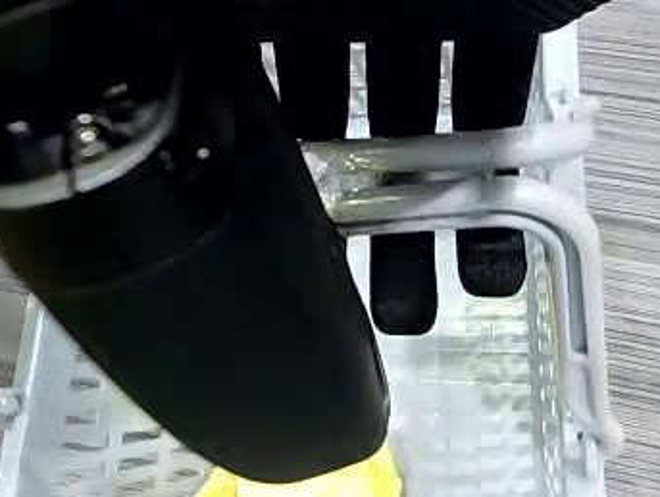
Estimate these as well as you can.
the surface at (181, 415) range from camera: 3.1 inches.
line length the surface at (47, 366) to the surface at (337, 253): 10.2 inches.
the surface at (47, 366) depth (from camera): 11.4 inches.
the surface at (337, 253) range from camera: 3.0 inches.
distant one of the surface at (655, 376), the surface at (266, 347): The surface at (655, 376).
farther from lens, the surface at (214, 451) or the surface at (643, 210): The surface at (643, 210).
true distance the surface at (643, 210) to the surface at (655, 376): 8.5 inches.
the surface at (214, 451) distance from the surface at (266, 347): 1.0 inches.
